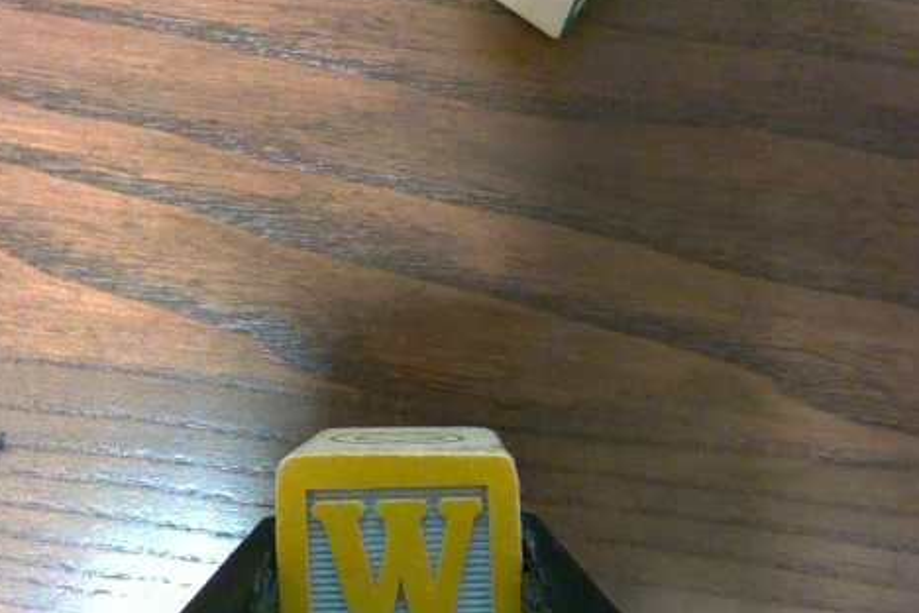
Input: Relative to the gripper's current aim, how far over and up or down is the yellow block at (397, 496)? No need to be exact.
Output: Right: 0.00 m, up: 0.02 m.
